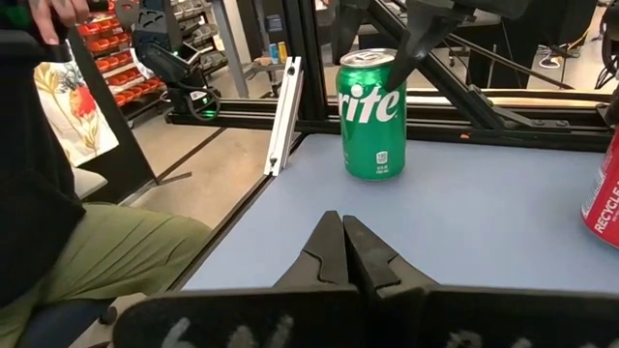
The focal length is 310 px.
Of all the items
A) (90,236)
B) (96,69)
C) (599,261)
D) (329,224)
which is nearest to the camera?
(329,224)

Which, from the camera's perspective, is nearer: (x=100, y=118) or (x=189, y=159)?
(x=100, y=118)

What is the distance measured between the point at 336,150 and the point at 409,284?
34.0cm

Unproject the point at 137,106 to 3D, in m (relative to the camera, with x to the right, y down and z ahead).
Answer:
(-1.532, -0.595, 2.733)

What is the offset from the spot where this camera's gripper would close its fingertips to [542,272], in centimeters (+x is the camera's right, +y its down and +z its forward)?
(15.1, 5.0, 10.7)

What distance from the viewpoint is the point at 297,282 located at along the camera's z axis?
6.0 cm

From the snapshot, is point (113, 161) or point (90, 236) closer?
point (90, 236)

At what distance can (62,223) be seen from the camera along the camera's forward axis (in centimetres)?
61.7

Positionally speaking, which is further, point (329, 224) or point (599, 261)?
point (599, 261)

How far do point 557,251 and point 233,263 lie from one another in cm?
25.2

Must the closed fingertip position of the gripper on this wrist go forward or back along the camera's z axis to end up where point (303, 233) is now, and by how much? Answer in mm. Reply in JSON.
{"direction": "forward", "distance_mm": 176}

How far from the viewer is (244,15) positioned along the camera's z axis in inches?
107.38

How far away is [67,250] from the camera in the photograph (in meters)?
0.632

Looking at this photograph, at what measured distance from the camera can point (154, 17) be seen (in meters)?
0.442

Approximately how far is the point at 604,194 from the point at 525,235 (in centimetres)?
5.7

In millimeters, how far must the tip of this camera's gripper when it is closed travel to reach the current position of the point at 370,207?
197

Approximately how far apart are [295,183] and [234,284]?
0.137m

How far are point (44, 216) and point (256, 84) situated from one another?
2536 mm

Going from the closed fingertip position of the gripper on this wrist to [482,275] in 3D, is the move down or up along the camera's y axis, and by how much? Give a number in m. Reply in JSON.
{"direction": "down", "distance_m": 0.054}

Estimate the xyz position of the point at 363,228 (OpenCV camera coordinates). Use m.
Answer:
(0.015, 0.016, 0.091)

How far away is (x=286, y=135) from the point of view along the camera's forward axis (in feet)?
1.255

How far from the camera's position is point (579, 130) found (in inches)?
12.48

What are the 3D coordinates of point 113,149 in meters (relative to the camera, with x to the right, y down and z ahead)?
(-1.040, -0.131, 1.627)

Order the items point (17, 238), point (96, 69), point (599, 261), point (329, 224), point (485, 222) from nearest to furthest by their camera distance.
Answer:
point (329, 224) → point (599, 261) → point (485, 222) → point (17, 238) → point (96, 69)

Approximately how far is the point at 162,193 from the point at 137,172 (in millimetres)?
183

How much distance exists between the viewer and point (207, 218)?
1.585 meters

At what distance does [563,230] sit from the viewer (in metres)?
0.242
